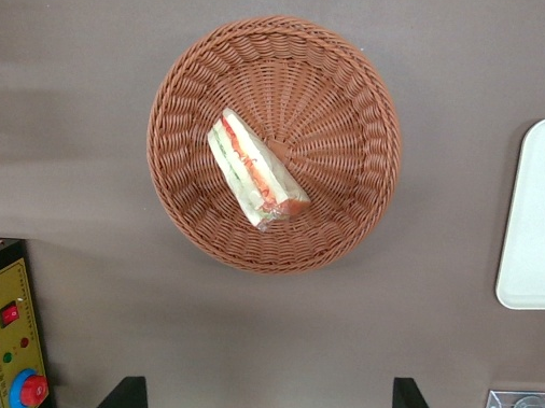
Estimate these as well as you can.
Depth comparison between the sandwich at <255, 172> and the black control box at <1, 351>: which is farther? black control box
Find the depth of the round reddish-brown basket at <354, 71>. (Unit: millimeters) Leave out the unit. 455
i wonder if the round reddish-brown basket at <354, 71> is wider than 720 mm No.
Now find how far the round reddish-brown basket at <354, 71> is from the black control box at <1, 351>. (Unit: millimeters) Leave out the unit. 561
